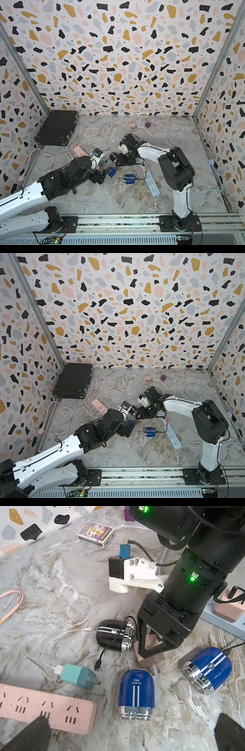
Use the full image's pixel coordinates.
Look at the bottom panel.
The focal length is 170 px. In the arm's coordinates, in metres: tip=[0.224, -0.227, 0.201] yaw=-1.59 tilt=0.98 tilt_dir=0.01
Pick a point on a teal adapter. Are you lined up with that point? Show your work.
Teal adapter: pixel (77, 676)
Spot straight below the gripper: (137, 725)
Gap right in the image ~ -0.091 m
Gap up in the image ~ 0.062 m
Image right, in the arm's axes = (cos(yaw), sin(yaw)) = (cos(-1.59), sin(-1.59)) = (-0.019, -1.000)
Image up, in the arm's axes = (-sin(yaw), cos(yaw)) = (1.000, -0.019)
Move = gap right * image right + gap up * image up = -0.091 * (-0.019, -1.000) + 0.062 * (1.000, -0.019) = (0.064, 0.090) m
Target = tip + move = (0.224, -0.227) + (0.064, 0.090) = (0.288, -0.137) m
Distance to move = sqrt(0.064**2 + 0.090**2) = 0.110 m
Lined up (within 0.02 m)? 0.110 >= 0.02, so no
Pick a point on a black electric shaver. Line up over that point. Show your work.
Black electric shaver: pixel (116, 634)
Spot straight below the gripper: (137, 725)
Gap right in the image ~ -0.035 m
Gap up in the image ~ 0.132 m
Image right, in the arm's axes = (cos(yaw), sin(yaw)) = (cos(-1.59), sin(-1.59)) = (-0.019, -1.000)
Image up, in the arm's axes = (-sin(yaw), cos(yaw)) = (1.000, -0.019)
Move = gap right * image right + gap up * image up = -0.035 * (-0.019, -1.000) + 0.132 * (1.000, -0.019) = (0.133, 0.032) m
Target = tip + move = (0.224, -0.227) + (0.133, 0.032) = (0.357, -0.195) m
Distance to move = sqrt(0.133**2 + 0.032**2) = 0.137 m
Lined up already (within 0.02 m)? 0.137 >= 0.02, so no
